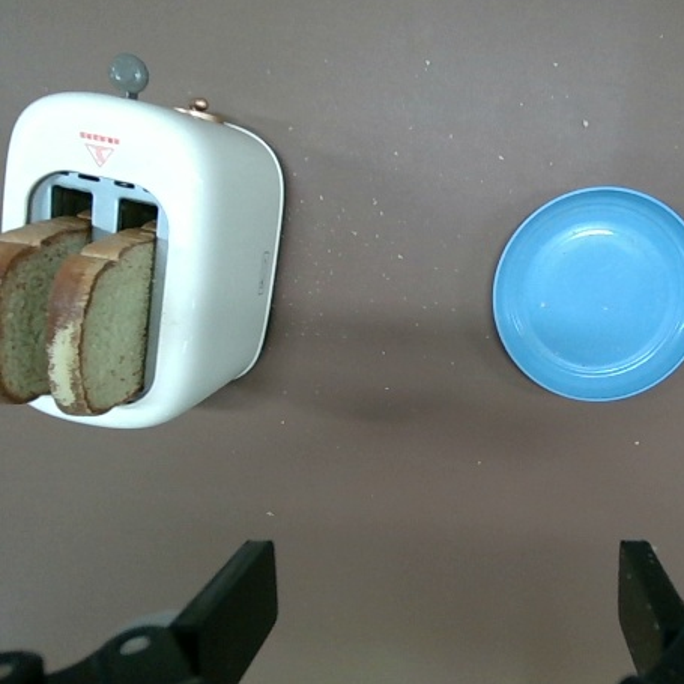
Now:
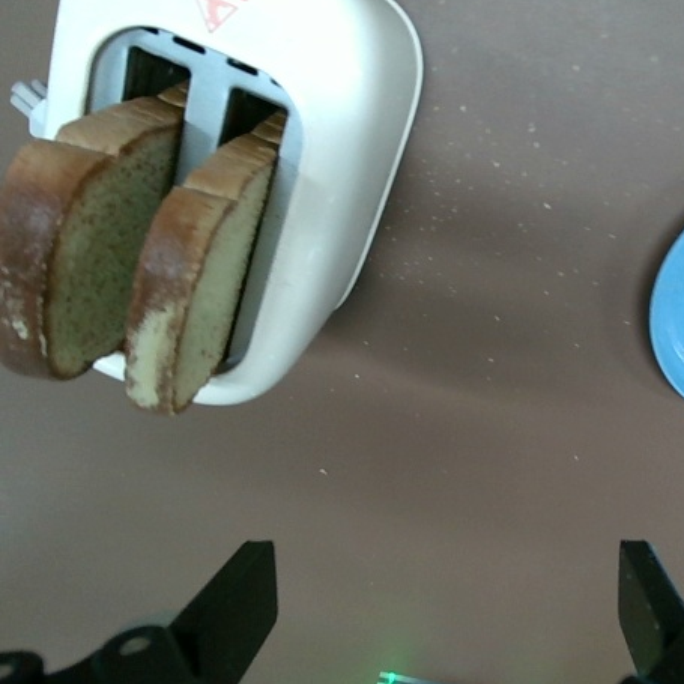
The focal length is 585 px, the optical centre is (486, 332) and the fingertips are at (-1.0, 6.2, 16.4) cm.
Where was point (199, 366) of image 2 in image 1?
[110, 382]
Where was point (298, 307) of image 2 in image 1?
[188, 341]
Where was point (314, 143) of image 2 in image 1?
[175, 223]
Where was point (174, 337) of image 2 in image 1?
[76, 345]
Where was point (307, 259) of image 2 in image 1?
[187, 304]
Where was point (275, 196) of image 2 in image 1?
[158, 264]
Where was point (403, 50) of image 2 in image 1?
[252, 162]
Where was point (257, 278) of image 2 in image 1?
[155, 324]
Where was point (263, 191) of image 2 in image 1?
[148, 261]
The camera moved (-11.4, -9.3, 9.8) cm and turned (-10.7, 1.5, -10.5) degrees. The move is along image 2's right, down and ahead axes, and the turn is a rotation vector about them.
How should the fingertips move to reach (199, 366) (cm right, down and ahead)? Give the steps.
Same point in image 1: (110, 382)
Lens distortion: small
With the camera's turn undone = (110, 382) rotated by (10.7, -1.5, 10.5) degrees = (90, 200)
Disparity in y = 200 - 366 = -166 px
Pixels from centre = 200 - 332 = -132 px
Depth = (focal length * move down - pixels from centre * move ahead) / disparity = (585 * (-9.3) - (-132) * 9.8) / (-166) = (-5440.5 - (-1293.6)) / (-166) = -4146.9 / (-166) = 25.0 cm
Right of the camera = (x - centre x) * depth / focal length = (199 - 486) * 25.0 / 585 = -12.3 cm
Down from the camera = (y - centre y) * depth / focal length = (366 - 332) * 25.0 / 585 = 1.5 cm
Offset = (right, down, depth) - fingertips = (-12.3, 1.5, 25.0) - (-1.0, 6.2, 16.4) = (-11.3, -4.7, 8.6) cm
If I closed now, would that point be between the fingertips? no
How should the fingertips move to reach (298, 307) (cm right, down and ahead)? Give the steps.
Same point in image 1: (188, 341)
Lens distortion: small
With the camera's turn undone = (188, 341) rotated by (10.7, -1.5, 10.5) degrees = (175, 172)
Disparity in y = 172 - 307 = -135 px
Pixels from centre = 172 - 332 = -160 px
Depth = (focal length * move down - pixels from centre * move ahead) / disparity = (585 * (-9.3) - (-160) * 9.8) / (-135) = (-5440.5 - (-1568)) / (-135) = -3872.5 / (-135) = 28.7 cm
Right of the camera = (x - centre x) * depth / focal length = (298 - 486) * 28.7 / 585 = -9.2 cm
Down from the camera = (y - centre y) * depth / focal length = (307 - 332) * 28.7 / 585 = -1.2 cm
Offset = (right, down, depth) - fingertips = (-9.2, -1.2, 28.7) - (-1.0, 6.2, 16.4) = (-8.2, -7.4, 12.3) cm
If I closed now, would that point be between the fingertips? no
